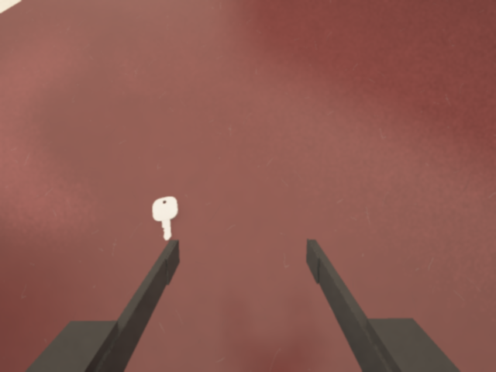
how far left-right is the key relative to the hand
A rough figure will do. 7 centimetres to the left
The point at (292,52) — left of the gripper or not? No
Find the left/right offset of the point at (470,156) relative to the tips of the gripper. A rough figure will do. 22 centimetres to the right
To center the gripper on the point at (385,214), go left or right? Right
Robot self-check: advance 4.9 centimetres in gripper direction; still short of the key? Yes
